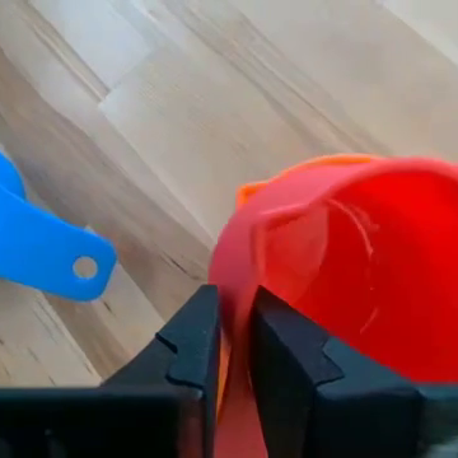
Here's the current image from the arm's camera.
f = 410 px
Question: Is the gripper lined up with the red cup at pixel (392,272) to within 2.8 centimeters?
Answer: No

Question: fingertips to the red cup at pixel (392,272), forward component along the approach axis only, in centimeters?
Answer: About 3.3 centimeters

